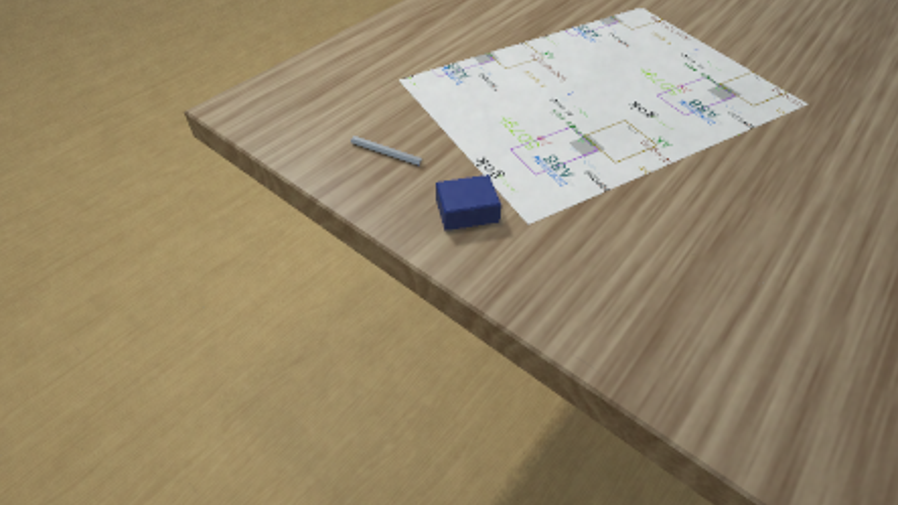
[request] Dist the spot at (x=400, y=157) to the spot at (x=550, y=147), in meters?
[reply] 0.121 m
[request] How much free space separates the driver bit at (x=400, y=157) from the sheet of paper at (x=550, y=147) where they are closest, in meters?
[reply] 0.034 m
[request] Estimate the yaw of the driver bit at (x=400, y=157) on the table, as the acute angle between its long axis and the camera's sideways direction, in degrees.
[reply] 26°
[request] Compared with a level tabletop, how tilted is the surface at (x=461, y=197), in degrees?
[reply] 1°
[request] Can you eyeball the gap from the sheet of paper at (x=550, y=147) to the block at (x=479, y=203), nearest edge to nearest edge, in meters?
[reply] 0.008 m
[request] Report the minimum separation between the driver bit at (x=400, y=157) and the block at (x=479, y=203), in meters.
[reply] 0.038 m
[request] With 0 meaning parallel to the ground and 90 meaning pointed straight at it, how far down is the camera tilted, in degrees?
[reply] 50°
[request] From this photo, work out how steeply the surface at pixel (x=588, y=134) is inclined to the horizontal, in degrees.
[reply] 0°
